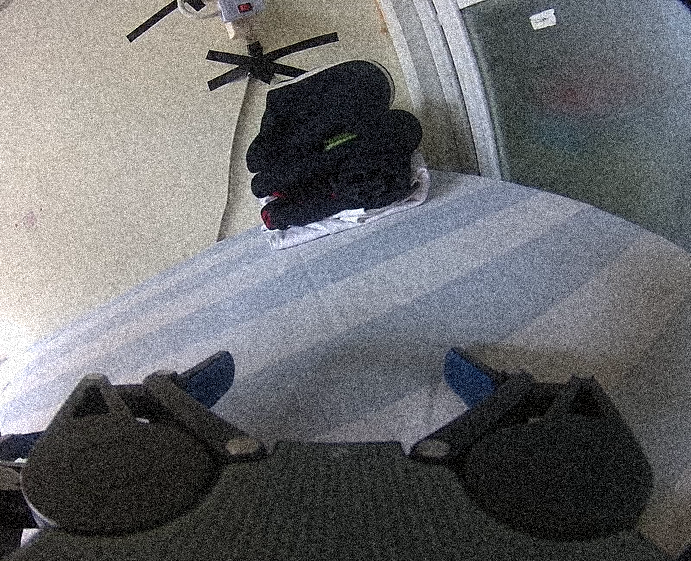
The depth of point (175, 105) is 16.3 in.
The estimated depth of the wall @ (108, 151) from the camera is 15.8 in.
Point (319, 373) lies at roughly 6.7 in from the camera.
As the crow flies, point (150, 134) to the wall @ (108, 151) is 3.2 in.
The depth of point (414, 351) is 6.3 in.
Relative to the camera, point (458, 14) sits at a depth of 12.4 in.
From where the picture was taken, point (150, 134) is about 16.5 in away.
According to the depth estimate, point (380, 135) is 11.4 in from the camera.
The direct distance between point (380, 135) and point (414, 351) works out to 8.6 in.
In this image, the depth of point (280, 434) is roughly 5.6 in.
